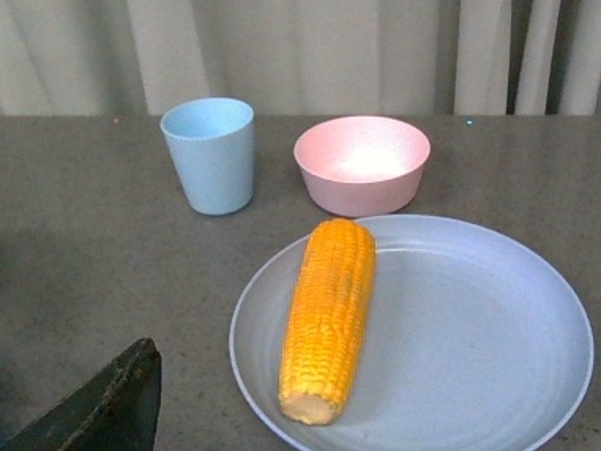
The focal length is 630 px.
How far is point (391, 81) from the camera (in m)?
0.701
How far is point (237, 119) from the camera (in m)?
0.551
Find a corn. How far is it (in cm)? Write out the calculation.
Location: (325, 330)
Opposite edges: (289, 314), (363, 329)
Size in pixels = √((363 - 289)² + (329 - 314)²) = 76 px
Actual size ≈ 4.6 cm
Depth = focal length × actual size / size in pixels = 630 × 4.6 / 76 = 38.1 cm
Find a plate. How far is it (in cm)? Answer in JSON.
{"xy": [477, 363], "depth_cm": 39.9}
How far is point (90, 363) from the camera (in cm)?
41.0
